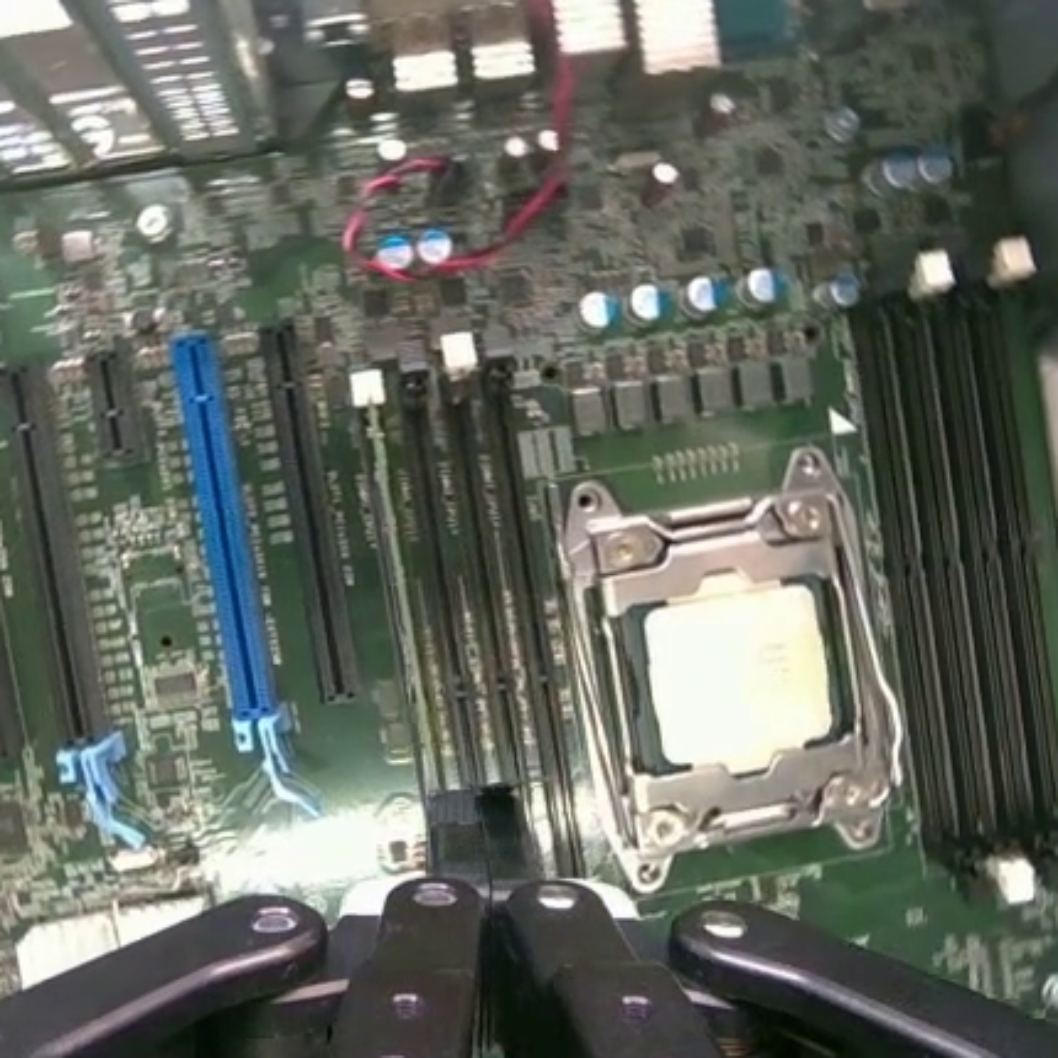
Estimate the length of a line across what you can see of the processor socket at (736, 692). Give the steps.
Physical span ≈ 8.3 cm
Edges: (704, 506), (762, 836)
Apparent span = √((762 − 704)² + (836 − 506)²) = 335 px
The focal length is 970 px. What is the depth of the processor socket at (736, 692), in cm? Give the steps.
Distance from the camera = focal length × physical span / apparent span = 970 × 8.3 / 335 = 24.0 cm
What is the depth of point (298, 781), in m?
0.237
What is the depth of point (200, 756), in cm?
23.6
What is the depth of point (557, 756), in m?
0.239
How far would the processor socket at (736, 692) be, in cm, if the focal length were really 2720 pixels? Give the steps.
Distance from the camera = focal length × physical span / apparent span = 2720 × 8.3 / 335 = 67.4 cm
